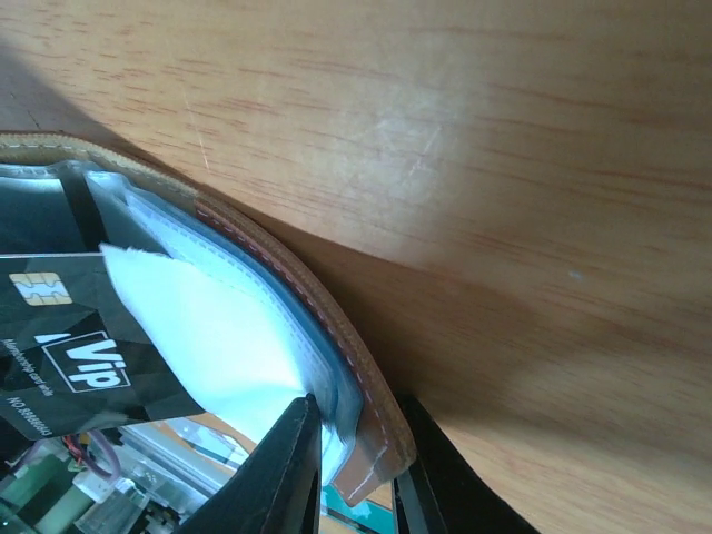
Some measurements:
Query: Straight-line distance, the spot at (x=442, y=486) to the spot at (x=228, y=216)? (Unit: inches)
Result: It's about 2 inches.
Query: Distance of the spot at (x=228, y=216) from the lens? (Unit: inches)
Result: About 3 inches.
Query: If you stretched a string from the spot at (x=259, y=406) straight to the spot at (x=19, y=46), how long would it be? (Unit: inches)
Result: Estimated: 4 inches.
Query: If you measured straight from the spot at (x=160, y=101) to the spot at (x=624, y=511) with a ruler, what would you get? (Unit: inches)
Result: Estimated: 4 inches.
